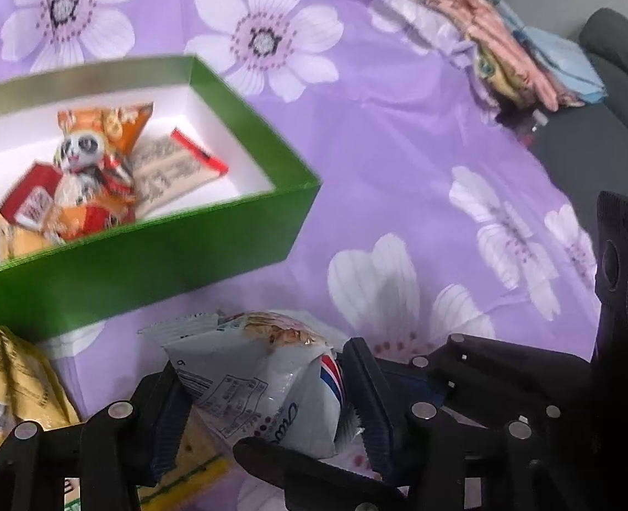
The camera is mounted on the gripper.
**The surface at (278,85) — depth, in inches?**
Approximately 16.5 in.

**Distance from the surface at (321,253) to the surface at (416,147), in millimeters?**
Approximately 266 mm.

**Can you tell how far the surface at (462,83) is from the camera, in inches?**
Approximately 22.2 in.

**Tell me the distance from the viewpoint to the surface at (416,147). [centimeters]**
Approximately 43.0 cm.

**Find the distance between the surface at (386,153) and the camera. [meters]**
Approximately 0.387 m.

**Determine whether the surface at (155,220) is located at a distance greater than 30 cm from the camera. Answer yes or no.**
No.

